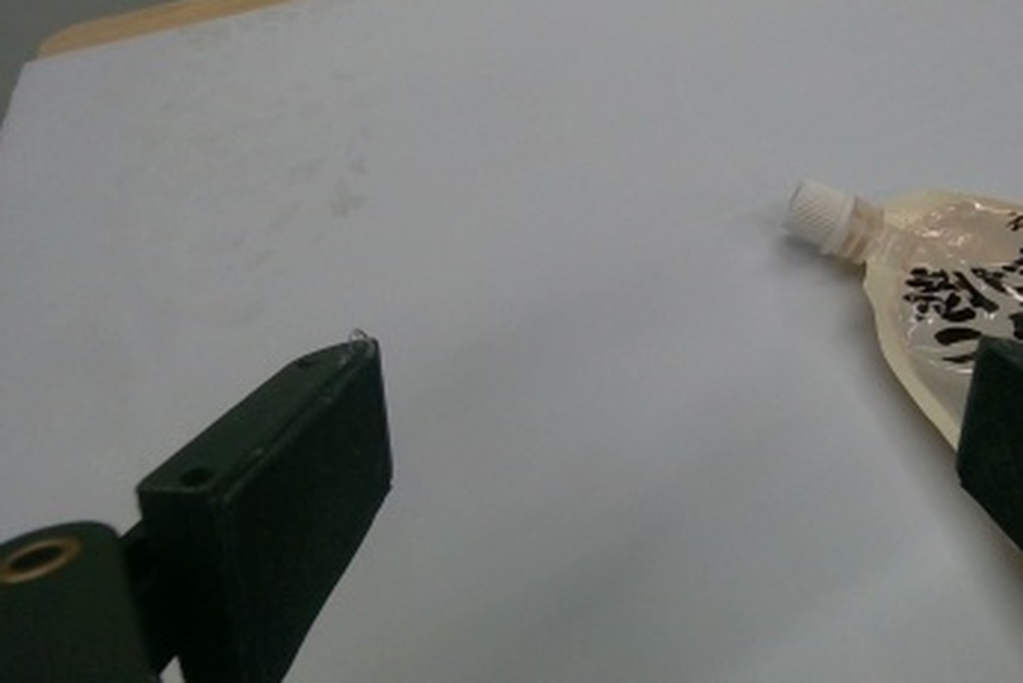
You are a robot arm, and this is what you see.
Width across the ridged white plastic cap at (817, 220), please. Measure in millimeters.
17 millimeters
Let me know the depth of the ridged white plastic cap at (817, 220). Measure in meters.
0.195 meters
